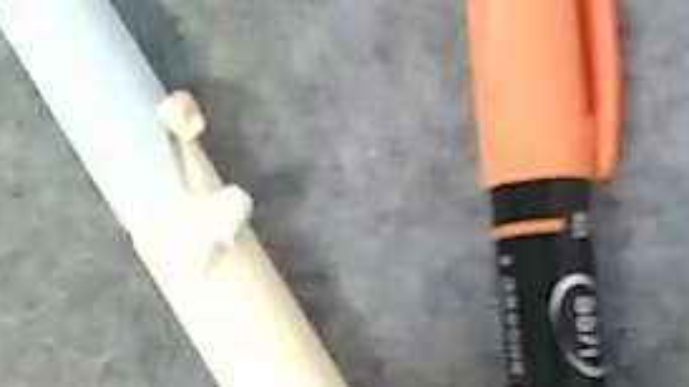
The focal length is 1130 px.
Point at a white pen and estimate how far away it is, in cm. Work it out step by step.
Location: (172, 199)
Endpoints: (152, 276), (249, 217)
Span in the image = sqrt((249 - 152)^2 + (276 - 217)^2) = 114 px
Physical span: about 1.3 cm
Depth = focal length * physical span / span in the image = 1130 * 1.3 / 114 = 12.9 cm
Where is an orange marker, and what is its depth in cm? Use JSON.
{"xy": [549, 262], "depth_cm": 12.1}
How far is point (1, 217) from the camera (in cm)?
13.6
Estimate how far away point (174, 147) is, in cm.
12.6
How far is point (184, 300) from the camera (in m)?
0.126
